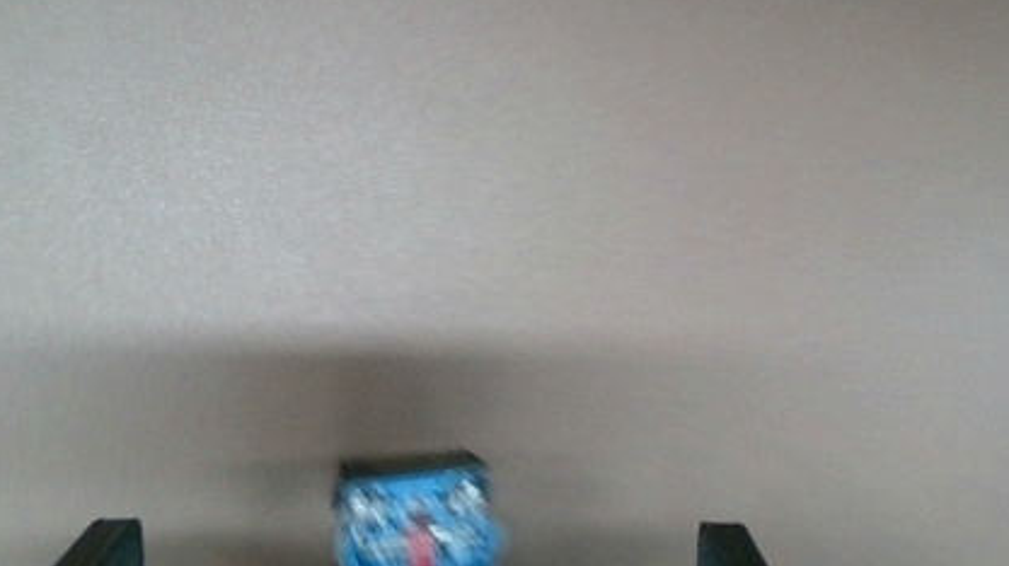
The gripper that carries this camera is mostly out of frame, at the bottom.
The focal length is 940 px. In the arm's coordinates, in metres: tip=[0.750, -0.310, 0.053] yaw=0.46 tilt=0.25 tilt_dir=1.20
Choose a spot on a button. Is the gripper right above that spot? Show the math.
Button: at (414, 555)
Going straight down, the gripper lands at: (398, 483)
Offset right in the picture ≈ 0.003 m
Offset up in the picture ≈ -0.016 m
Picture right, in the arm's axes = (cos(yaw), sin(yaw)) = (cos(0.46), sin(0.46)) = (0.896, 0.444)
Picture up, in the arm's axes = (-sin(yaw), cos(yaw)) = (-0.444, 0.896)
Move = offset right · picture right + offset up · picture up = 0.003 · (0.896, 0.444) + (-0.016) · (-0.444, 0.896) = (0.010, -0.013) m
Goal = tip + move = (0.750, -0.310) + (0.010, -0.013) = (0.760, -0.323) m
Distance to move = √(0.010² + (-0.013)²) = 0.016 m
Lined up (within 0.02 m)? 0.016 < 0.02, so yes
